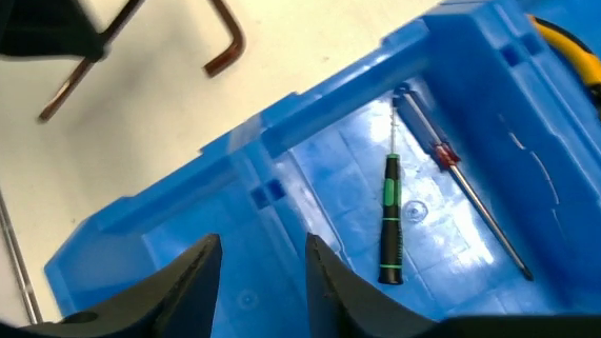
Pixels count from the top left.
Operator check: the pliers left or right of TCP?

Right.

Right or left: which way to slide the gripper toward the green-handled screwdriver @ (391, 232)?

Right.

Quick one: lateral offset from the jaws to the long screwdriver @ (442, 153)? No need to be exact.

Right by 13 cm.

In gripper-forward terms, how far away is the pliers from the tips? No need to be exact.

About 16 cm.

How far should I advance the hand so its fingertips are level with the green-handled screwdriver @ (391, 232)? No need to be exact.

About 9 cm.

